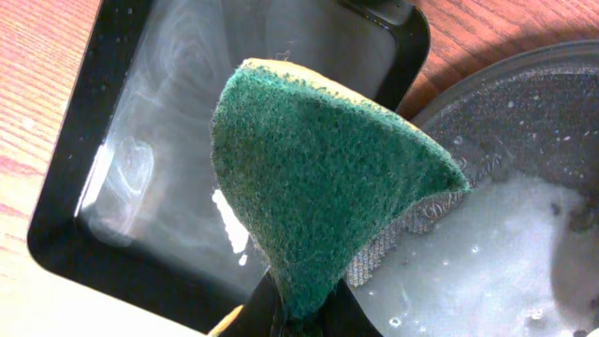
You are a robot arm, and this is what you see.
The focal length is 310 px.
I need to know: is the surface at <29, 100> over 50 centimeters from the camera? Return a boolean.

False

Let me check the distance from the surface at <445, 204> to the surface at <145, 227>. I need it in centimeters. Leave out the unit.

25.1

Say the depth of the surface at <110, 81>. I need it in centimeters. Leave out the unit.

21.1

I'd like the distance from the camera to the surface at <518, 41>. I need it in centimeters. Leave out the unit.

22.3

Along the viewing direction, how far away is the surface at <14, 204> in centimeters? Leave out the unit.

24.8

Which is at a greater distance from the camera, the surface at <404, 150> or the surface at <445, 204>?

surface at <445, 204>

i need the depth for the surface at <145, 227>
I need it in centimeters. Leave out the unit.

25.3

